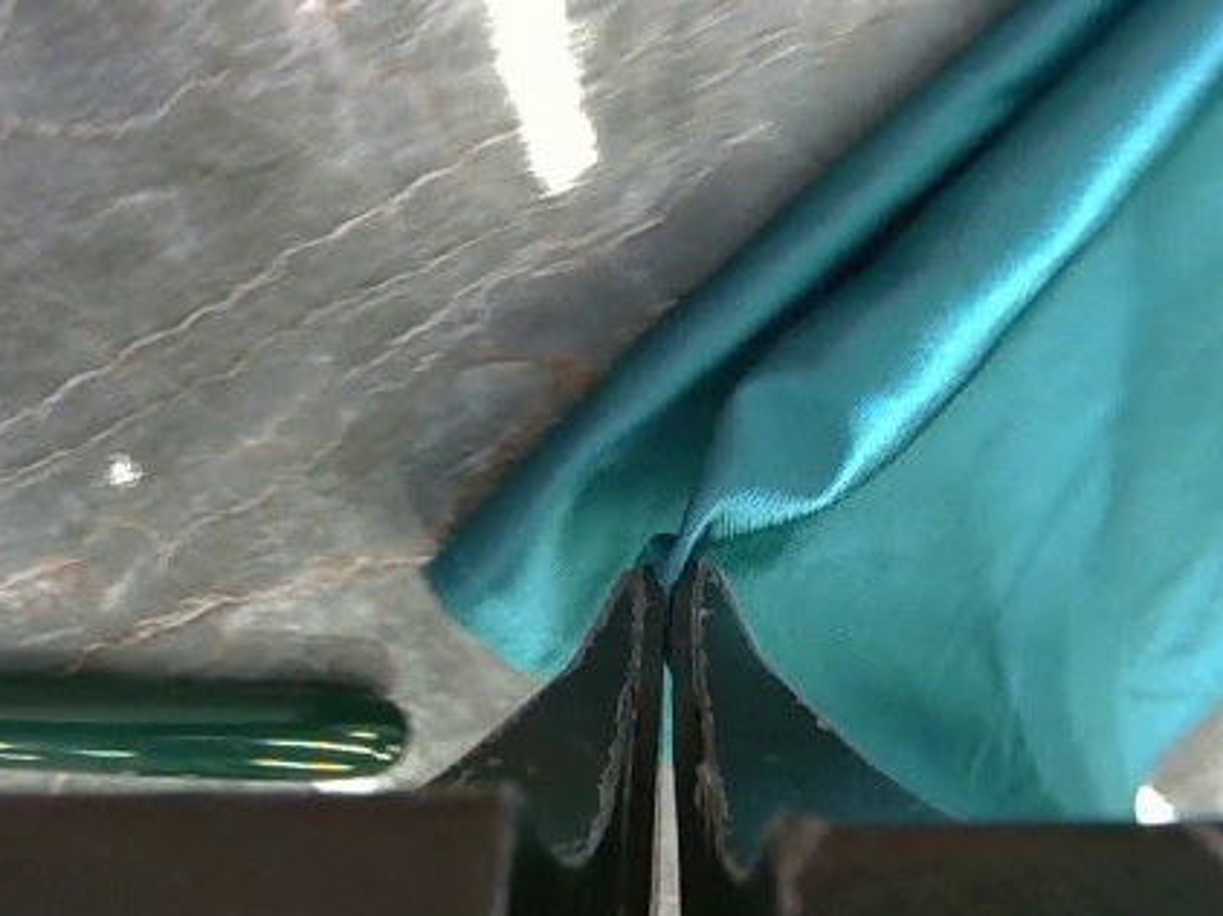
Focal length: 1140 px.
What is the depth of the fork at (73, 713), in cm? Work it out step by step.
Real size ~ 1.4 cm
Edge pixels: (72, 771), (75, 672)
Size in pixels = sqrt((75 - 72)**2 + (771 - 672)**2) = 99 px
Distance = focal length * real size / size in pixels = 1140 * 1.4 / 99 = 16.1 cm
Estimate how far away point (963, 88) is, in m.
0.170
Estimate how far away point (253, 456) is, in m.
0.157
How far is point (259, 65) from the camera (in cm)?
12.9
